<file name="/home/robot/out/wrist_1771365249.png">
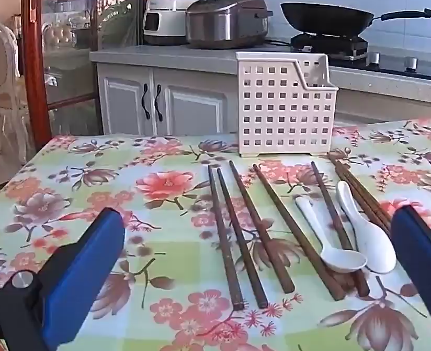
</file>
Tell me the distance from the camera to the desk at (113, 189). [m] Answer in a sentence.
From where the picture was taken, the desk at (113, 189) is about 0.399 m away.
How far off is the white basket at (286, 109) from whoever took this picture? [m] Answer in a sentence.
The depth of the white basket at (286, 109) is 0.442 m.
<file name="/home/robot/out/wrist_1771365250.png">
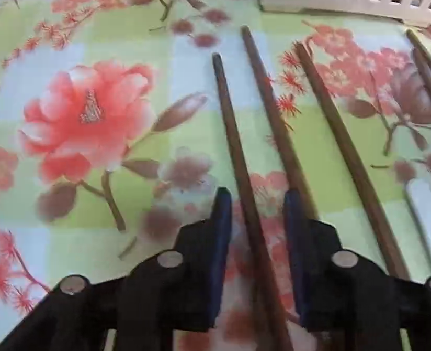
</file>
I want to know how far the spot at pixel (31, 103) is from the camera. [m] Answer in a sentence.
Seen from the camera, the spot at pixel (31, 103) lies at a depth of 0.159 m.
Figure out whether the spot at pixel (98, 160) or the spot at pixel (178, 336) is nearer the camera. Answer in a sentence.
Of the spot at pixel (178, 336) and the spot at pixel (98, 160), the camera is closer to the spot at pixel (178, 336).
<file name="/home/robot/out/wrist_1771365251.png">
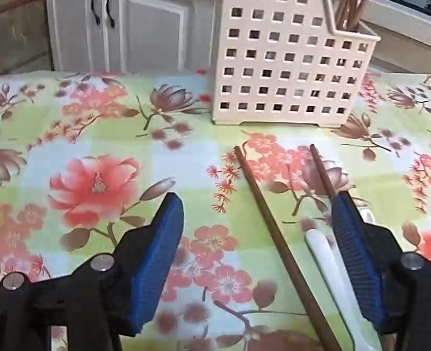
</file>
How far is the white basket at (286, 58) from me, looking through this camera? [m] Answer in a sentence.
In this image, the depth of the white basket at (286, 58) is roughly 0.258 m.
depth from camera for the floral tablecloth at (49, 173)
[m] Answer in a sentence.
Seen from the camera, the floral tablecloth at (49, 173) lies at a depth of 0.245 m.
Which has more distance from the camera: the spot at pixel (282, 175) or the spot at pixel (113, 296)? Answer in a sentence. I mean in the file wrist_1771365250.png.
As for the spot at pixel (113, 296) and the spot at pixel (282, 175), the farther away is the spot at pixel (282, 175).
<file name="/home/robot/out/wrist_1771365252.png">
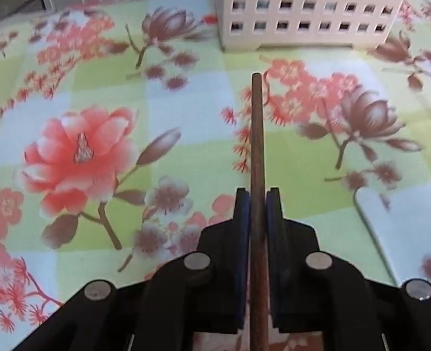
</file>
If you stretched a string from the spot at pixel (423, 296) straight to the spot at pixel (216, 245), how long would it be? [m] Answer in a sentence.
The spot at pixel (423, 296) and the spot at pixel (216, 245) sit about 0.059 m from each other.
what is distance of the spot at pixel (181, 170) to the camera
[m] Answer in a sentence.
The photo places the spot at pixel (181, 170) at a depth of 0.178 m.
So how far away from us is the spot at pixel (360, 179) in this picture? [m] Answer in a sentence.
Seen from the camera, the spot at pixel (360, 179) lies at a depth of 0.173 m.
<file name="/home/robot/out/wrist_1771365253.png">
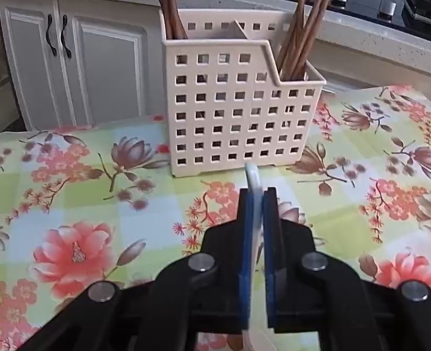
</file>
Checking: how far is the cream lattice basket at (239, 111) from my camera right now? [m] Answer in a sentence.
The cream lattice basket at (239, 111) sits 0.281 m from the camera.
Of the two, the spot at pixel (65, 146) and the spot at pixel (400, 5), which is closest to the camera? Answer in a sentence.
Comparing the spot at pixel (65, 146) with the spot at pixel (400, 5), the nearer to the camera is the spot at pixel (65, 146).
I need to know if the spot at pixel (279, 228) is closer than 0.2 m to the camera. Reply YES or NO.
YES.
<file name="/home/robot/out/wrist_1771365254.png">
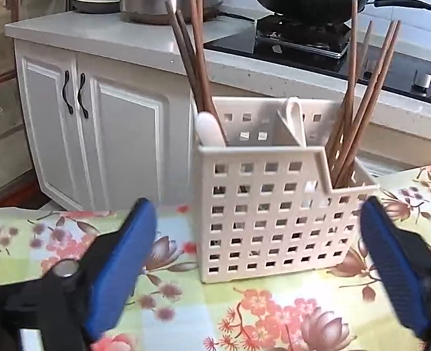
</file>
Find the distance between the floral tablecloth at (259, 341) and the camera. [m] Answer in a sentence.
From where the picture was taken, the floral tablecloth at (259, 341) is about 0.238 m away.
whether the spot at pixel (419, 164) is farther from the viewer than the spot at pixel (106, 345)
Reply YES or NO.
YES.
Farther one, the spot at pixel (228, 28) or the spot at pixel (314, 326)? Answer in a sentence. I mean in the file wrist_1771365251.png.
Of the two, the spot at pixel (228, 28) and the spot at pixel (314, 326), the farther is the spot at pixel (228, 28).
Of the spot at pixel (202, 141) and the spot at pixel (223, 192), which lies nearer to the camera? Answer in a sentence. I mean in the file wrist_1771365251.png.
For the spot at pixel (202, 141) versus the spot at pixel (223, 192), closer to the camera is the spot at pixel (223, 192).
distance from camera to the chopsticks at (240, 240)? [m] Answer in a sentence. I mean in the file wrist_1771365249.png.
The camera is separated from the chopsticks at (240, 240) by 0.308 m.
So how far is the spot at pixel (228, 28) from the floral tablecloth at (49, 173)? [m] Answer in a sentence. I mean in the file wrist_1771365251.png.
Measured point to point, the spot at pixel (228, 28) and the floral tablecloth at (49, 173) are 0.188 m apart.
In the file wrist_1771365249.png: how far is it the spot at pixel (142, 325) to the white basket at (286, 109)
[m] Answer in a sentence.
A string stretched from the spot at pixel (142, 325) to the white basket at (286, 109) would measure 0.341 m.
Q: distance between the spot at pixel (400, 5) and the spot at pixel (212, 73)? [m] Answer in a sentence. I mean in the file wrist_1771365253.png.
In the real scene, the spot at pixel (400, 5) and the spot at pixel (212, 73) are separated by 0.700 m, point to point.
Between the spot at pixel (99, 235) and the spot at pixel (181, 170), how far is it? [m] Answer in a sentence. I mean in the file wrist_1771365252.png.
The vector from the spot at pixel (181, 170) to the spot at pixel (99, 235) has a length of 0.058 m.
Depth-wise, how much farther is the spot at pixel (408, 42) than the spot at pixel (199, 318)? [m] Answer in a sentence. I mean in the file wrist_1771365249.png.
With the spot at pixel (199, 318) set to zero depth, the spot at pixel (408, 42) sits at 0.761 m.
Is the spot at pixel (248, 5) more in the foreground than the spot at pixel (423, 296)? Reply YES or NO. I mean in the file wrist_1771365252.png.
NO.
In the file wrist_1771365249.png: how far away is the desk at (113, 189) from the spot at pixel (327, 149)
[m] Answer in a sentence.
As the crow flies, the spot at pixel (327, 149) to the desk at (113, 189) is 0.315 m.
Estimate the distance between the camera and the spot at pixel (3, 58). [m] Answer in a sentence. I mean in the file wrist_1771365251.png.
From where the picture was taken, the spot at pixel (3, 58) is about 1.068 m away.
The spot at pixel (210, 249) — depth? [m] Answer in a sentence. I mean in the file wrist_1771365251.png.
The spot at pixel (210, 249) appears at a camera distance of 0.213 m.
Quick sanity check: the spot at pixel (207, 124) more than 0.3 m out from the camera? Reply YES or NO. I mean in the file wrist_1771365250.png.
NO.
